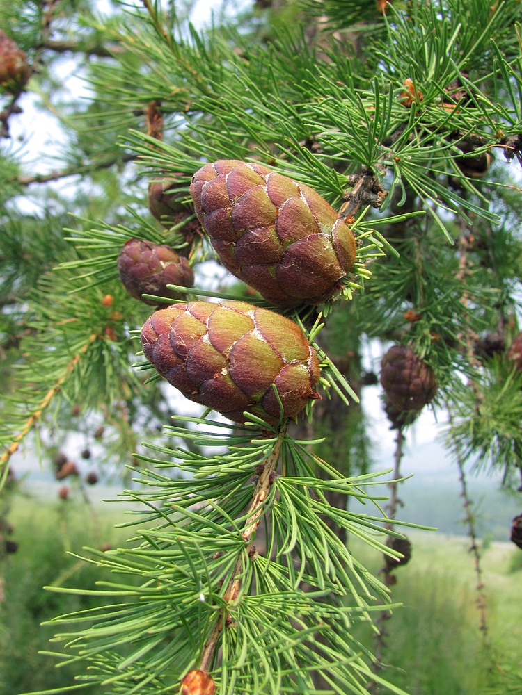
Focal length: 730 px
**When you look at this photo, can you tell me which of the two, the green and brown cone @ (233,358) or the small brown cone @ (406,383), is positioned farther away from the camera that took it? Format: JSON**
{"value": "small brown cone"}

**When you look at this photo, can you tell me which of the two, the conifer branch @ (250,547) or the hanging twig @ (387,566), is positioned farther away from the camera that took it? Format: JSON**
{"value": "hanging twig"}

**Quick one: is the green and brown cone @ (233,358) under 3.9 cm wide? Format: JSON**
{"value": true}

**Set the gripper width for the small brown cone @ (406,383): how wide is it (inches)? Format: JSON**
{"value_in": 0.7}

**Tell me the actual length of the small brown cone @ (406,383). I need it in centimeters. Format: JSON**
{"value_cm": 2.5}

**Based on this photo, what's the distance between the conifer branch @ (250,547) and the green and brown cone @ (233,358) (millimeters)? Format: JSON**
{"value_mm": 39}

